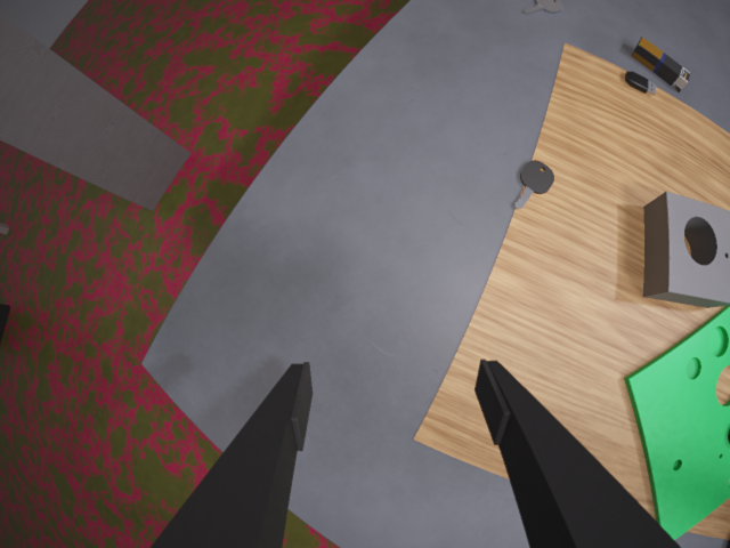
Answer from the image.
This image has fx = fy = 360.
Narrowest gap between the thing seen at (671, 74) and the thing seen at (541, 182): 17.9 centimetres
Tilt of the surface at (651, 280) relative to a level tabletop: 90°
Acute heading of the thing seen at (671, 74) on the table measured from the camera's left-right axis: 40°
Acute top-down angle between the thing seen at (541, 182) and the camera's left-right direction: 51°
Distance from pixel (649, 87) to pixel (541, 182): 16.6 centimetres
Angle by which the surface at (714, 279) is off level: 0°
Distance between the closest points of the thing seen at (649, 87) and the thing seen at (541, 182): 13.6 centimetres
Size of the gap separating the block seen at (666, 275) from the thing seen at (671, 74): 13.5 centimetres
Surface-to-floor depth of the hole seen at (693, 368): 0.4 centimetres
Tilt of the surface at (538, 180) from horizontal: 0°
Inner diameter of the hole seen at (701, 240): 3.6 centimetres
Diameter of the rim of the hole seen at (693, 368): 1.8 centimetres
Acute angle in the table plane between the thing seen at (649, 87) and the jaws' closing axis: 24°
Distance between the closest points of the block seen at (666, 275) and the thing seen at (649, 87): 11.5 centimetres
